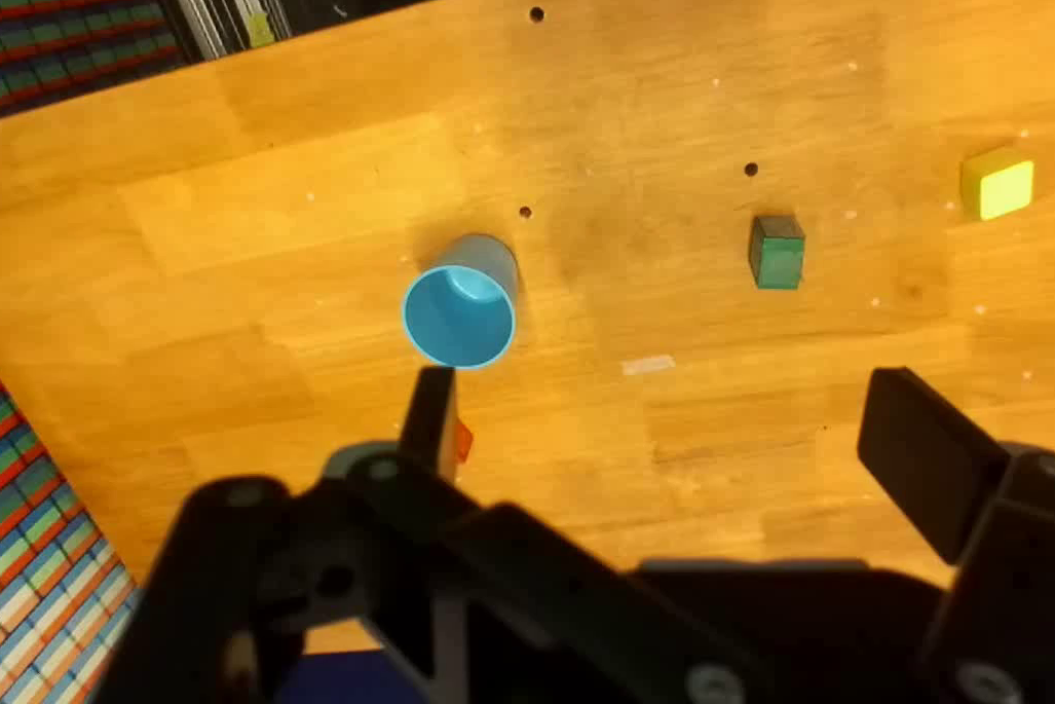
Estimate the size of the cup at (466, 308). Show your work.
Actual span: about 9.9 cm
Edge pixels: (422, 353), (515, 260)
Span in pixels = sqrt((515 - 422)^2 + (353 - 260)^2) = 132 px
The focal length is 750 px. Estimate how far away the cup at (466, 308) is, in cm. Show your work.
Distance = focal length * actual span / span in pixels = 750 * 9.9 / 132 = 56.2 cm
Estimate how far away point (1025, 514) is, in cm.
10.0
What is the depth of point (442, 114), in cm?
55.1
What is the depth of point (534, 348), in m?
0.638
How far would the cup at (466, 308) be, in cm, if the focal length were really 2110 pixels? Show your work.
Distance = focal length * actual span / span in pixels = 2110 * 9.9 / 132 = 158.2 cm
